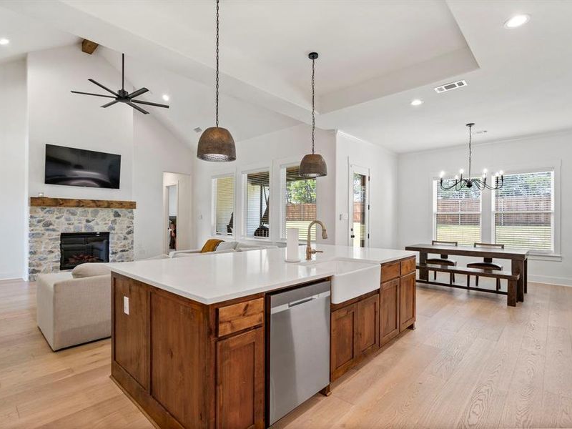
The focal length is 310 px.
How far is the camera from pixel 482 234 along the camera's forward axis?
644 cm

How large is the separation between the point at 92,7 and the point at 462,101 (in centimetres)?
423

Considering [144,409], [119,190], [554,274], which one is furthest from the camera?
[119,190]

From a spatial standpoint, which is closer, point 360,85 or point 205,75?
point 205,75

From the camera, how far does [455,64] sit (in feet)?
11.0

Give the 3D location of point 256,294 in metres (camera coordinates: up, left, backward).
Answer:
(-0.44, 0.16, -1.69)

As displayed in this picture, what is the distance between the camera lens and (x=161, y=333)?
71.5 inches

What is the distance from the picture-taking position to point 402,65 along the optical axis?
12.1 feet

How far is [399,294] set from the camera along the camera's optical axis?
3163mm

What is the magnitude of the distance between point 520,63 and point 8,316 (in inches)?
254

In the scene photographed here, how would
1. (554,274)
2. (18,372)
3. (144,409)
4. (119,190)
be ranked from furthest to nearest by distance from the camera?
(119,190) > (554,274) > (18,372) > (144,409)

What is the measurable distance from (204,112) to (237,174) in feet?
5.10

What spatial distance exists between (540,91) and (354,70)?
228cm

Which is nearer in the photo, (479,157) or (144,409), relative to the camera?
(144,409)

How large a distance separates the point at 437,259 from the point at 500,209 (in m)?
1.82

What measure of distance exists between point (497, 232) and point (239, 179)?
18.4 feet

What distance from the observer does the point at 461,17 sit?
2428 mm

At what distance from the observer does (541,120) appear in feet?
16.2

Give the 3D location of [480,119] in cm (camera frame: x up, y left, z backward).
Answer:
(149, -303, -486)

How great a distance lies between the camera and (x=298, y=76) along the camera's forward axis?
404 centimetres

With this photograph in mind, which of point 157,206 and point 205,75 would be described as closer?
point 205,75

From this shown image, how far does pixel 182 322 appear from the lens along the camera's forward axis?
1643mm

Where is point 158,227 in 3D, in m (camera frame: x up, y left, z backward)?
(-0.34, 3.29, -7.94)
